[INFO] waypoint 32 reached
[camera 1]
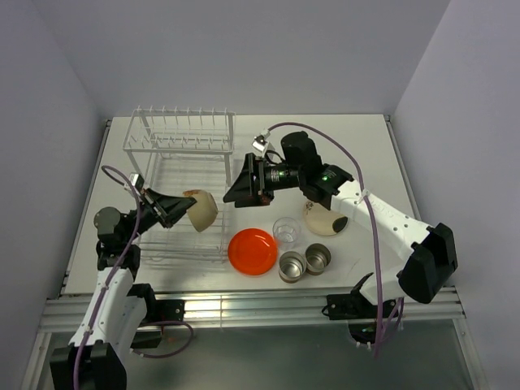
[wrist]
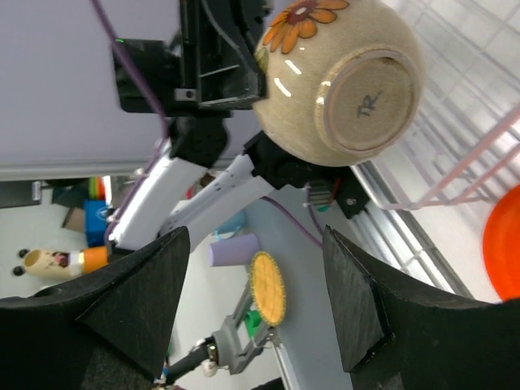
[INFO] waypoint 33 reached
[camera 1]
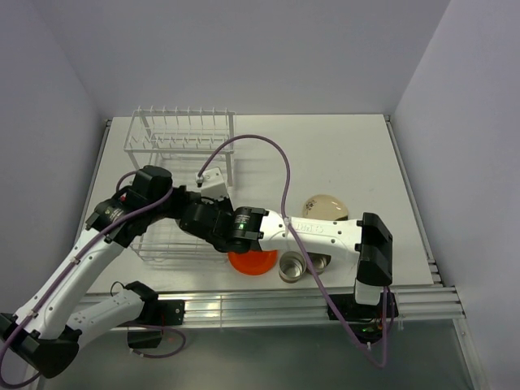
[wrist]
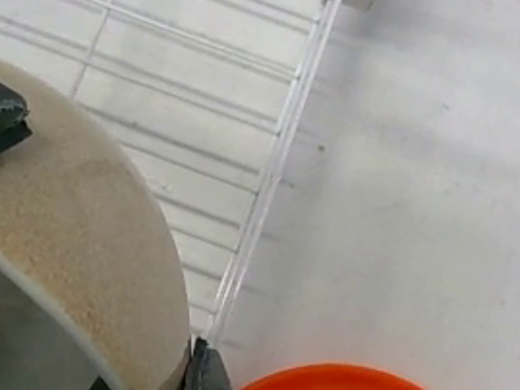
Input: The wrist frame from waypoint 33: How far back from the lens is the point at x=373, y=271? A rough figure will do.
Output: ~356 millimetres.
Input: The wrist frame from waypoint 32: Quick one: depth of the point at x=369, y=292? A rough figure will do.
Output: ~77 millimetres.
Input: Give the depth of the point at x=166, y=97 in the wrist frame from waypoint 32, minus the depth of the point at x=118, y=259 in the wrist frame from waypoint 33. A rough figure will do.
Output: 213 millimetres.
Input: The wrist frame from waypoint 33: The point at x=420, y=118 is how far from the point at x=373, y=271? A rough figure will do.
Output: ~78 millimetres.
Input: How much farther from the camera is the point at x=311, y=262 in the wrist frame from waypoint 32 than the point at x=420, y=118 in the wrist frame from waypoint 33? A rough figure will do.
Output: 257 millimetres.
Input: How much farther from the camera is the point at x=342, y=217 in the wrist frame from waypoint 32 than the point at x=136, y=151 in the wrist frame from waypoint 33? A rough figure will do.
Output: 178 millimetres.
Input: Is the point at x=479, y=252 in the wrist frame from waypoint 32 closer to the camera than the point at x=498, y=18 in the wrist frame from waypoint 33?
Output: Yes.
